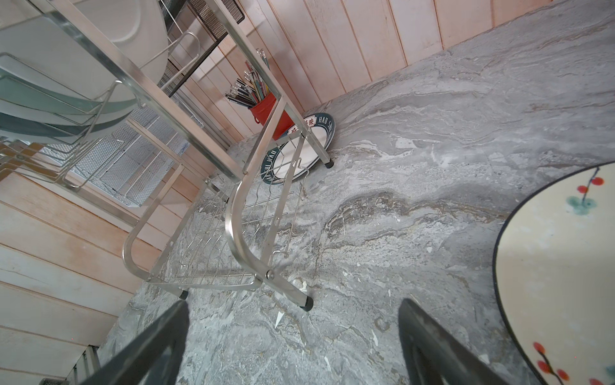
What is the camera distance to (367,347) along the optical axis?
0.205 m

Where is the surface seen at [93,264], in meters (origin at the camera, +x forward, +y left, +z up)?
(0.615, 0.569, -0.203)

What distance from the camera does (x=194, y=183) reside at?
834mm

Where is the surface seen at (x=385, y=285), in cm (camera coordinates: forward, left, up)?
(22.7, -9.8, -9.5)

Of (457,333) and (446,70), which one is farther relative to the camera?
(446,70)

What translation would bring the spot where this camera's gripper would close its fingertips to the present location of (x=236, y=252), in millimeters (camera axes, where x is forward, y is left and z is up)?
(108, 51, -5)

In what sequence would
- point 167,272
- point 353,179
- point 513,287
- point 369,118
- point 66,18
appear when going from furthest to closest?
point 167,272 > point 369,118 > point 353,179 > point 513,287 > point 66,18

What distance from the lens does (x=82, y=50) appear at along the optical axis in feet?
0.520

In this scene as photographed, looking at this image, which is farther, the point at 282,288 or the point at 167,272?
the point at 167,272

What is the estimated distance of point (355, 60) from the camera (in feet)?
1.633

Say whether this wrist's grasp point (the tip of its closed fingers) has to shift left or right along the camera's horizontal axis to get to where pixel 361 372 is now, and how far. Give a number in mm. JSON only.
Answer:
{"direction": "right", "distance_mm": 64}

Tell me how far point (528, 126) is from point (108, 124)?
0.465 meters

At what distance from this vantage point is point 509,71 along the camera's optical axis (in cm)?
28.8

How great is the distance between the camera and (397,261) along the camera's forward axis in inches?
9.19

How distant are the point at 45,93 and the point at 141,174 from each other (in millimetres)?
516

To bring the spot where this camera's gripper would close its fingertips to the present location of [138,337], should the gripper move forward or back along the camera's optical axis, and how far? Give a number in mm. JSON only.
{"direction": "back", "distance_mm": 29}

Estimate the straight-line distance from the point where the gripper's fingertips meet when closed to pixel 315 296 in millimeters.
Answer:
193

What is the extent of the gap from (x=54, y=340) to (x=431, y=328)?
87.5 centimetres

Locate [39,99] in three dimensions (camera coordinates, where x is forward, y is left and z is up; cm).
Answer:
(16.6, 19.5, 6.5)

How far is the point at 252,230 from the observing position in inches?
17.25

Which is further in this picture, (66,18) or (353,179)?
(353,179)

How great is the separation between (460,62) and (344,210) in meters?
0.301

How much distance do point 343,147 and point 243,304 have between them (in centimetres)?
30.9

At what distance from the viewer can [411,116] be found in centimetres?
35.0

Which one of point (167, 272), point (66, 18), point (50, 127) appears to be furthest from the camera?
point (167, 272)

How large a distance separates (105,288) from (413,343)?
2.737ft

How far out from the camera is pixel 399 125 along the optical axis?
353mm
